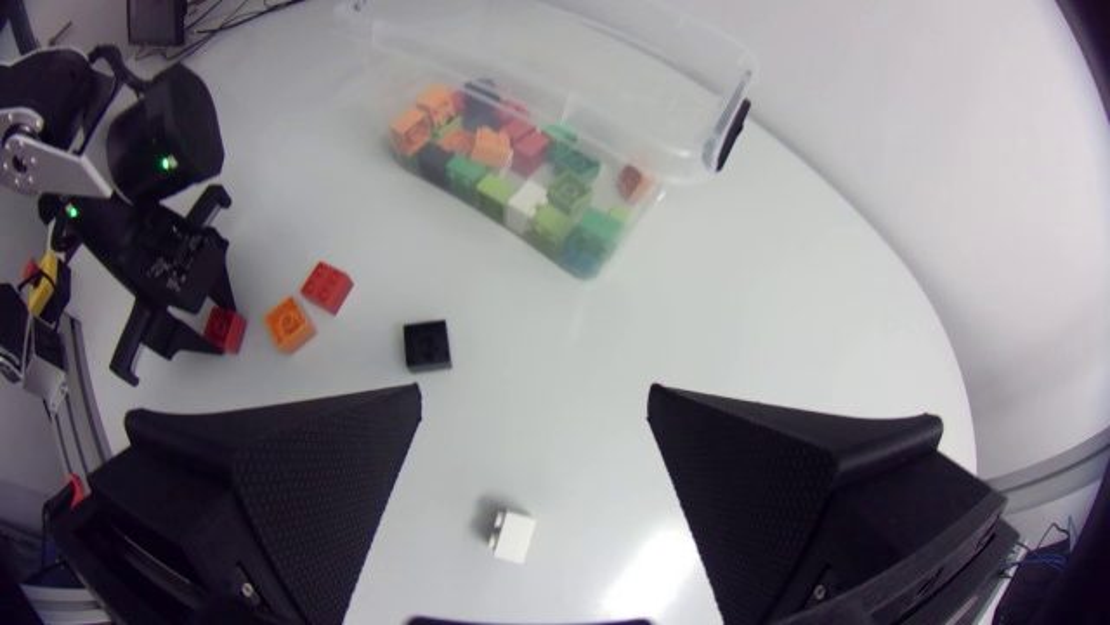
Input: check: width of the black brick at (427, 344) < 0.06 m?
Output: yes
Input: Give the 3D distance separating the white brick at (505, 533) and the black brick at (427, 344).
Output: That's roughly 14.0 cm.
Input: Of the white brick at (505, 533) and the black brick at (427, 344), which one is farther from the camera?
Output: The black brick sits farther back.
